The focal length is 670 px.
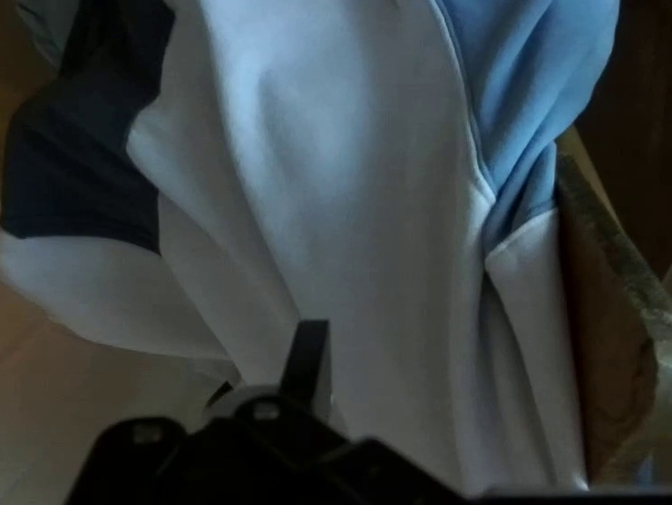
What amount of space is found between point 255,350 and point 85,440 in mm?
906

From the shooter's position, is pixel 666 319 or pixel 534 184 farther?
pixel 534 184

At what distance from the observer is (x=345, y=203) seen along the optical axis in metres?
0.369

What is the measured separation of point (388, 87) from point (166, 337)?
1.055 feet

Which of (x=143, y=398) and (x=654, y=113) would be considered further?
(x=143, y=398)

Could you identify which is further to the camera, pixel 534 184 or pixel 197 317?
pixel 197 317

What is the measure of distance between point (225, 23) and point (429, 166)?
14.8cm

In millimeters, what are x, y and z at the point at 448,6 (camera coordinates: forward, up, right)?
(341, 127, 58)

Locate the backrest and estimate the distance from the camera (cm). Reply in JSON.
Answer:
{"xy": [614, 351], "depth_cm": 21.4}

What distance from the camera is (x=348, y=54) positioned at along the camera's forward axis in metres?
0.385

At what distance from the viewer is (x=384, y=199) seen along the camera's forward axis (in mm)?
357

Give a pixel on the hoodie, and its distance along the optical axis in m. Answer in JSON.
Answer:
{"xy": [356, 151], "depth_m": 0.372}

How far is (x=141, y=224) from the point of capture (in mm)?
576

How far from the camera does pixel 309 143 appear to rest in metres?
0.381

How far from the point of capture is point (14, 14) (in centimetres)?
132.6

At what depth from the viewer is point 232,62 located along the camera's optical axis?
15.27 inches

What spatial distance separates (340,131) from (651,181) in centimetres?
89.0

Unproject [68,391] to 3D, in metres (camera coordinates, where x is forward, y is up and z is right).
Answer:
(1.312, -0.264, -0.507)

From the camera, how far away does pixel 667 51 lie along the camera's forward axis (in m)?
0.964
